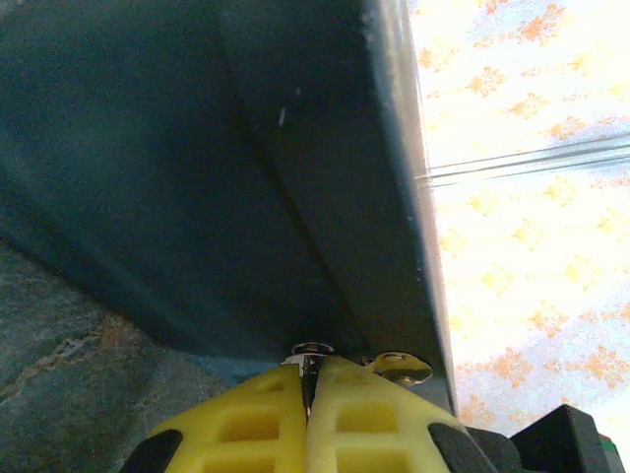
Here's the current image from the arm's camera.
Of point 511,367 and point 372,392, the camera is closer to point 372,392.
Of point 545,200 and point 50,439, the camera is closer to point 50,439.
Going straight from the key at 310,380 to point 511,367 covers 625 mm.
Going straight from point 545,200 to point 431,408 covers 715 mm.
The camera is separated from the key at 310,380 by 80 mm.
